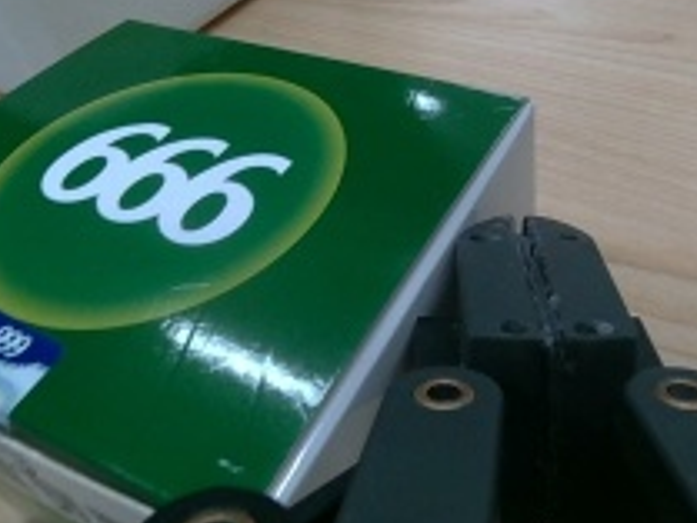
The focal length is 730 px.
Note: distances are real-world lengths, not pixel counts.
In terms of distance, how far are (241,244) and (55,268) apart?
2.8cm

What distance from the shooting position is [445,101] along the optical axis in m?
0.118

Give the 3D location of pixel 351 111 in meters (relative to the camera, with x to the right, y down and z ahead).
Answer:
(0.001, -0.025, 0.119)

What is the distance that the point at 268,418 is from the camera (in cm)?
8.1

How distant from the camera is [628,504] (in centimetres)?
7.3

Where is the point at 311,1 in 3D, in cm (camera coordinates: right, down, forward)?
(-1.4, -10.7, 30.0)

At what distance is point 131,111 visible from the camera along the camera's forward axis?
130mm

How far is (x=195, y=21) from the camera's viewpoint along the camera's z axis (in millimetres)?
287

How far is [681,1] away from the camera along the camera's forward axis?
10.05 inches

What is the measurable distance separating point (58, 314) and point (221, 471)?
0.047 m

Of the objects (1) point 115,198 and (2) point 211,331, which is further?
(1) point 115,198

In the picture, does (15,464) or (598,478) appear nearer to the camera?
(598,478)

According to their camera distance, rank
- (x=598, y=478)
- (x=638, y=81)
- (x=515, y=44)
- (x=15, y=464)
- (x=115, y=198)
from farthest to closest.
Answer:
(x=515, y=44), (x=638, y=81), (x=115, y=198), (x=15, y=464), (x=598, y=478)

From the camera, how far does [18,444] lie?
0.329 ft

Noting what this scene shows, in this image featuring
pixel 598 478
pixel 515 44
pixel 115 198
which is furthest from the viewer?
pixel 515 44

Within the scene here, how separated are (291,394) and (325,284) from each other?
22mm

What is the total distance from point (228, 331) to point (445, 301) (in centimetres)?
2.8

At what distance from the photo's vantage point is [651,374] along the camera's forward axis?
72mm

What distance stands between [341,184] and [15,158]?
0.178ft

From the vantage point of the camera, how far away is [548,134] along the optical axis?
0.708 feet

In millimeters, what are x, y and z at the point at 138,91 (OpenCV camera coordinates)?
(-37, -31, 137)

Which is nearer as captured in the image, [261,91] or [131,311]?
[131,311]
